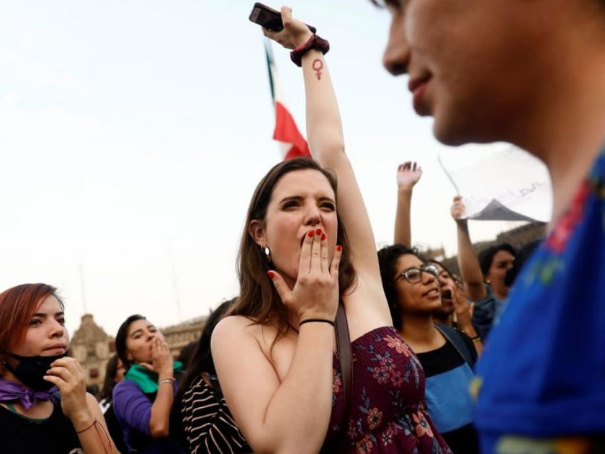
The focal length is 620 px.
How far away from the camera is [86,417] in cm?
317

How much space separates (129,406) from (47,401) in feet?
4.72

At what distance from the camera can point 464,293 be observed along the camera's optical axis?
6.81m

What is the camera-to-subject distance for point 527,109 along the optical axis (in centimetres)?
84

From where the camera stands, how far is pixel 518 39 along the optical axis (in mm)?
787

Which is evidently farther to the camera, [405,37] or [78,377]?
[78,377]

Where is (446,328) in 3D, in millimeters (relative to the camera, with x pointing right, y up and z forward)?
(973, -690, 4114)

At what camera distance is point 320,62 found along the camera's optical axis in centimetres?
271

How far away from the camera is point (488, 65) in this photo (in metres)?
0.81

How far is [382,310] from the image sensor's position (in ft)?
7.33

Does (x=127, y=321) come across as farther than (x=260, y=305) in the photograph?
Yes

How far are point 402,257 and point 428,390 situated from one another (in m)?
1.03

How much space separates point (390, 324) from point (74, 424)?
1872 millimetres

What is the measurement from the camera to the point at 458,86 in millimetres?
853

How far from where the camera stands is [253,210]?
8.15 feet

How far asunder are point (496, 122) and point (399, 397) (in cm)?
127

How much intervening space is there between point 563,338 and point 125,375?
5.12 meters

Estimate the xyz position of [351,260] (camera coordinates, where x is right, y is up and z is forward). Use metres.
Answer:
(0.20, -0.13, 2.42)

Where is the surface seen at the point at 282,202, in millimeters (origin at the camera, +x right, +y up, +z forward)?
(-72, 91, 2298)

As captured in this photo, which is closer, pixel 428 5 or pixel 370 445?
pixel 428 5

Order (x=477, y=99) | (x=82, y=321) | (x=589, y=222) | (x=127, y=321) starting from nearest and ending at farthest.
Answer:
1. (x=589, y=222)
2. (x=477, y=99)
3. (x=127, y=321)
4. (x=82, y=321)

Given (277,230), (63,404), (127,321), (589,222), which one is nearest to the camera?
(589,222)

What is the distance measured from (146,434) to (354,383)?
3092 millimetres
